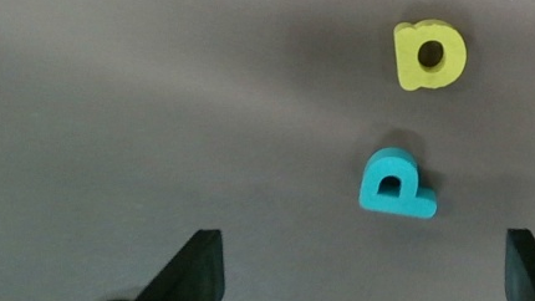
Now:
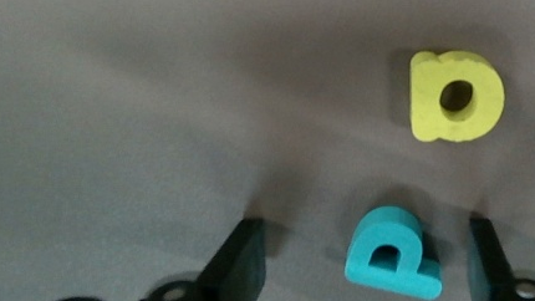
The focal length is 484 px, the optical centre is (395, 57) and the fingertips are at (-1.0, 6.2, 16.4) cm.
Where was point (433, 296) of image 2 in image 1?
[430, 215]
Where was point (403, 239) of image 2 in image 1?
[402, 170]
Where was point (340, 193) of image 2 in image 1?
[350, 139]
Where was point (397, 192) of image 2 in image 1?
[394, 134]
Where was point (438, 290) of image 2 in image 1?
[433, 209]
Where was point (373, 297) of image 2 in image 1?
[383, 220]
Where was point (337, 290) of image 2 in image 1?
[355, 218]
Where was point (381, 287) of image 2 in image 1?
[388, 211]
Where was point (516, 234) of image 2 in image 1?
[491, 160]
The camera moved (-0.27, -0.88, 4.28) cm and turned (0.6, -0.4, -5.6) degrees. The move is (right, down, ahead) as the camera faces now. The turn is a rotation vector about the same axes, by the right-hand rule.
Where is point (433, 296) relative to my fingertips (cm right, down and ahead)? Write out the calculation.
Same point in image 1: (430, 215)
Lens distortion: small
Corrected for the turn = (430, 215) rotated by (-0.6, 0.4, 5.6) degrees = (418, 224)
Shift in y = 224 − 296 = -72 px
Pixels from centre = 224 − 57 = 167 px
Depth = (focal length × move down − pixels from centre × move ahead) / shift = (484 × (-0.88) − 167 × 4.28) / (-72) = (-425.92 − 714.76) / (-72) = -1140.68 / (-72) = 15.8 cm
Right of the camera = (x − centre x) × depth / focal length = (433 − 395) × 15.8 / 484 = 1.2 cm
Down from the camera = (y − centre y) × depth / focal length = (296 − 57) × 15.8 / 484 = 7.8 cm
From the fingertips = (right, down, depth) − fingertips = (1.2, 7.8, 15.8) − (-1.0, 6.2, 16.4) = (2.2, 1.6, -0.6) cm
Between the fingers? maybe
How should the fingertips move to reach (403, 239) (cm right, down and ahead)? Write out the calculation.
Same point in image 1: (402, 170)
Lens distortion: small
Corrected for the turn = (402, 170) rotated by (-0.6, 0.4, 5.6) degrees = (394, 176)
Shift in y = 176 − 239 = -63 px
Pixels from centre = 176 − 57 = 119 px
Depth = (focal length × move down − pixels from centre × move ahead) / shift = (484 × (-0.88) − 119 × 4.28) / (-63) = (-425.92 − 509.32) / (-63) = -935.24 / (-63) = 14.8 cm
Right of the camera = (x − centre x) × depth / focal length = (403 − 395) × 14.8 / 484 = 0.2 cm
Down from the camera = (y − centre y) × depth / focal length = (239 − 57) × 14.8 / 484 = 5.6 cm
From the fingertips = (right, down, depth) − fingertips = (0.2, 5.6, 14.8) − (-1.0, 6.2, 16.4) = (1.2, -0.6, -1.6) cm
Between the fingers? yes
